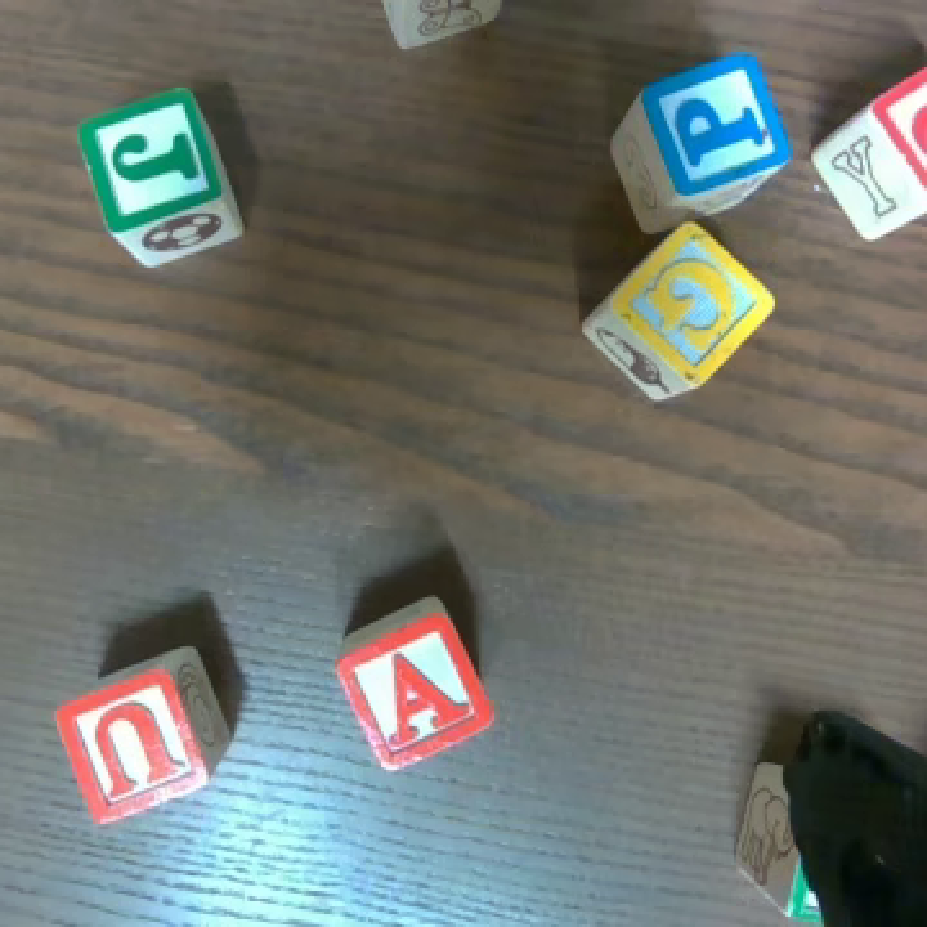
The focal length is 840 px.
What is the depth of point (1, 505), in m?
0.232
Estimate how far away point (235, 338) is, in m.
0.232
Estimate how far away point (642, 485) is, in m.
0.229
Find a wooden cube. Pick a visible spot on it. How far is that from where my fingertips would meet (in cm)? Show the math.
Where the fingertips would meet: pixel (363, 760), depth ≈ 9.5 cm
Wooden cube: pixel (688, 307), depth ≈ 20.0 cm
Forward = object depth - fingertip depth = 20.0 - 9.5 = 10.5 cm
Right of the fingertips ≈ 7.7 cm
Down from the fingertips ≈ -7.1 cm
Straight-line distance = √(forward² + right² + down²) = √(10.5² + 7.7² + (-7.1)²) = 14.8 cm
